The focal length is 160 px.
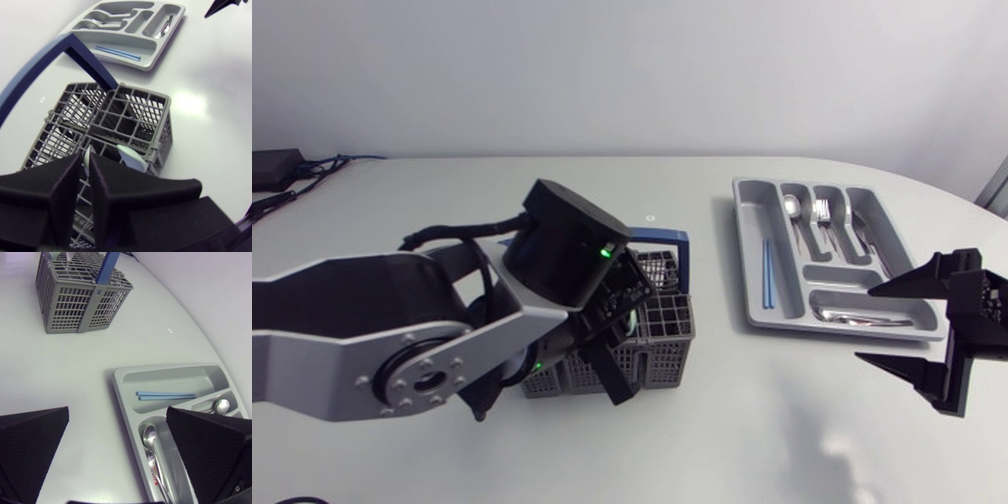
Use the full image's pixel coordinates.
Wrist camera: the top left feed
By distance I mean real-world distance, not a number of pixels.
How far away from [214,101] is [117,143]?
0.682 feet

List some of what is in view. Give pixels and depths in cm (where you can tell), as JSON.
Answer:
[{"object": "blue handle", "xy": [10, 98], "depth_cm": 7.9}, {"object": "silver spoon", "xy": [126, 155]}]

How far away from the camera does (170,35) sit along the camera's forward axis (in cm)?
32.2

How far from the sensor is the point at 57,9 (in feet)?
1.914

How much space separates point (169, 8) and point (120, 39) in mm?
207

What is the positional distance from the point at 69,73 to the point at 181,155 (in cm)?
37.7

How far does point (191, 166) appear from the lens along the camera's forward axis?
0.227 metres

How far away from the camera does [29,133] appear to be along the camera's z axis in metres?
0.379

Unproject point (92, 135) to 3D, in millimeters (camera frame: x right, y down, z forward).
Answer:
(-35, 11, 164)

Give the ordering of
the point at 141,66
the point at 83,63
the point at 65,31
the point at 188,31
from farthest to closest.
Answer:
1. the point at 65,31
2. the point at 188,31
3. the point at 141,66
4. the point at 83,63

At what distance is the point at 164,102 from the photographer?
0.156 m

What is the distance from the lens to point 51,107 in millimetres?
392

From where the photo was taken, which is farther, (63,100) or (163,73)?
(163,73)

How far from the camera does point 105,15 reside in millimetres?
469

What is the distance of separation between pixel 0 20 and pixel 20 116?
1.403 feet

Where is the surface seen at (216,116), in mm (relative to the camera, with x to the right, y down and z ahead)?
(159, -13, 243)

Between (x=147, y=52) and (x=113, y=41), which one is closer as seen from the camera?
(x=147, y=52)

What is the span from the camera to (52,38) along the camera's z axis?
0.630 m
